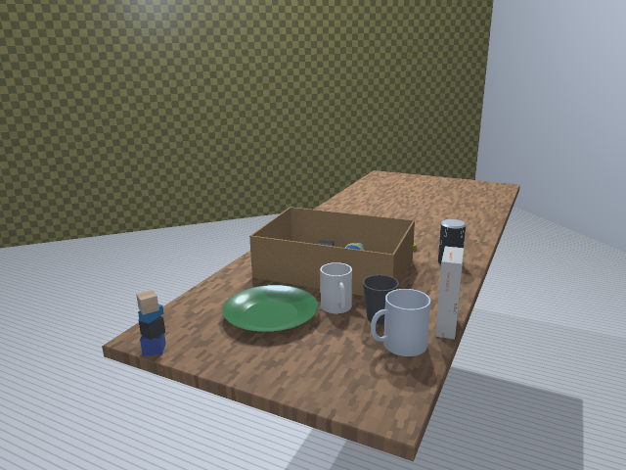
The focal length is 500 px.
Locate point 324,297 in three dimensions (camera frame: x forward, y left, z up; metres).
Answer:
(1.167, -0.026, -0.144)

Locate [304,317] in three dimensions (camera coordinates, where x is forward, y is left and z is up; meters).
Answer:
(1.123, 0.019, -0.184)

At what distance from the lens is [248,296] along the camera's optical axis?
122.2 centimetres

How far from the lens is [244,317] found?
1148 millimetres

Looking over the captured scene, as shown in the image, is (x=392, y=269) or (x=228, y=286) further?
(x=228, y=286)

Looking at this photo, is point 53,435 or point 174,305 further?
point 53,435

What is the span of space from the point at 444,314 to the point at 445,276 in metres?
0.087

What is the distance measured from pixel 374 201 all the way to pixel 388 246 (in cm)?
55.2

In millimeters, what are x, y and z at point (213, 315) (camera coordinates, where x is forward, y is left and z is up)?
(1167, 230, -187)

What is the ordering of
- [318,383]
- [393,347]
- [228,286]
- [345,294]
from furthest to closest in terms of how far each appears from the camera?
[228,286], [345,294], [393,347], [318,383]

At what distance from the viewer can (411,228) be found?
1365mm

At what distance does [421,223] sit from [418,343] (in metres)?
0.792

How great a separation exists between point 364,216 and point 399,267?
0.239m

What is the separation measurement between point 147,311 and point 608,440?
196.8 cm

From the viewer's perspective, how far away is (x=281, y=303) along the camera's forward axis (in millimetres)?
1210

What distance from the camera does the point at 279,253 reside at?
4.246 feet

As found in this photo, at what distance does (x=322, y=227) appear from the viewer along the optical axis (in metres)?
1.514

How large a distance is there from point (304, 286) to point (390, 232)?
1.027 ft

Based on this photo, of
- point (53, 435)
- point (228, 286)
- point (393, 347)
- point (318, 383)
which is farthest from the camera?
point (53, 435)

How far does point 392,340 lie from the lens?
100.7cm

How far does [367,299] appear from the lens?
1107 millimetres

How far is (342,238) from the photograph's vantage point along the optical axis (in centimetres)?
150.1

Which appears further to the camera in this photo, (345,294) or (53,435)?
(53,435)
